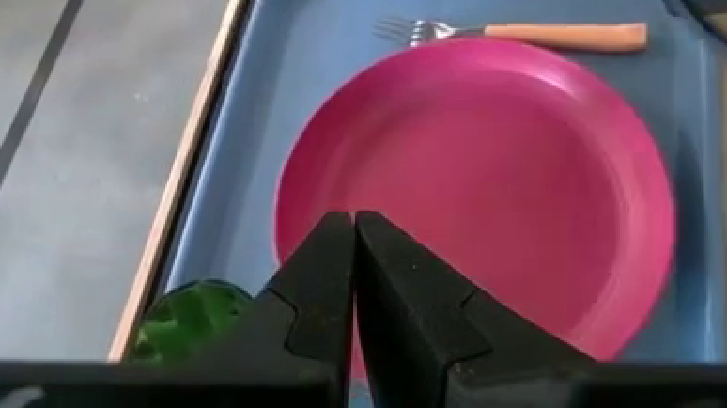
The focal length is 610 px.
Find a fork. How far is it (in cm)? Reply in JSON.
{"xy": [570, 36], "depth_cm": 44.1}
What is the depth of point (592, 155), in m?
0.399
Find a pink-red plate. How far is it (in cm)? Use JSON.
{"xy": [474, 140], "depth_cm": 43.8}
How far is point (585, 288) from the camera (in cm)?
36.6
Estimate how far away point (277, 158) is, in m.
0.497
